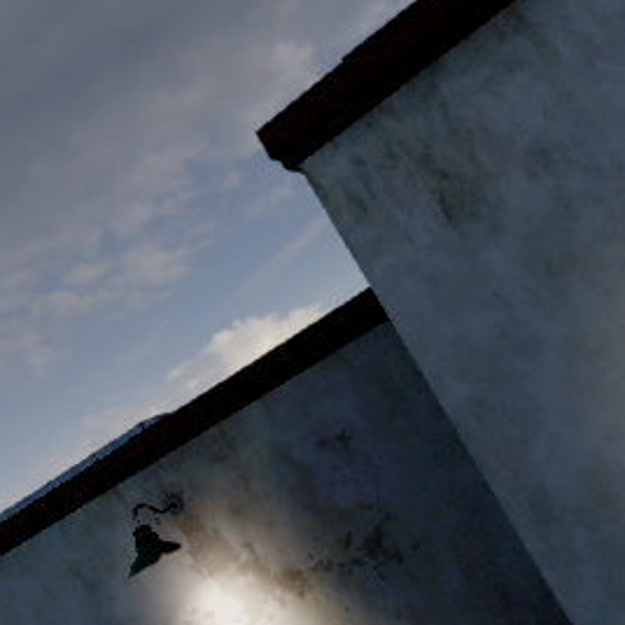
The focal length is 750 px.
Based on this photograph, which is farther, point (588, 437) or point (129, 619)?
point (129, 619)

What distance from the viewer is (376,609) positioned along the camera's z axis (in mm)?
5685

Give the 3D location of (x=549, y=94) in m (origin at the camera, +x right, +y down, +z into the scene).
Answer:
(1.05, -0.98, 3.35)

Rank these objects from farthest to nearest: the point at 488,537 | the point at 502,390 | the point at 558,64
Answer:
the point at 488,537, the point at 502,390, the point at 558,64

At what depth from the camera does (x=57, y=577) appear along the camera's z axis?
696 cm

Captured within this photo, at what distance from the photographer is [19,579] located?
716cm

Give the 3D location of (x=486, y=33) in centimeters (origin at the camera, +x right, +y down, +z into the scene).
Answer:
(80, -130, 343)

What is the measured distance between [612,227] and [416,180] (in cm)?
90

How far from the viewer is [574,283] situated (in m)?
3.39

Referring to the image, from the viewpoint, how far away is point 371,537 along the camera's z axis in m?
5.65

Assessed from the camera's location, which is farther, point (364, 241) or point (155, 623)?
point (155, 623)

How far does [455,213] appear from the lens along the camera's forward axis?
3.57 meters

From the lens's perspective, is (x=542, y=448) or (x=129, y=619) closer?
(x=542, y=448)

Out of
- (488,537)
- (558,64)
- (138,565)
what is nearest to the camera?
(558,64)

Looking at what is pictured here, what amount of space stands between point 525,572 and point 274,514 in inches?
74.6

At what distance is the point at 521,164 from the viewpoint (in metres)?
3.43

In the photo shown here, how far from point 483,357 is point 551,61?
4.52 feet

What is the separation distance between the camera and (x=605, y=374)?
11.1 feet

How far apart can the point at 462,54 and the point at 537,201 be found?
2.54 ft

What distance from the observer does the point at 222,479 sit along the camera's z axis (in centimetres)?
613

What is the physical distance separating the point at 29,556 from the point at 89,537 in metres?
0.80

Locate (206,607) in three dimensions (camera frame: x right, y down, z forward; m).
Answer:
(-0.90, 2.43, 6.31)

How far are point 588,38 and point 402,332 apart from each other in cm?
157
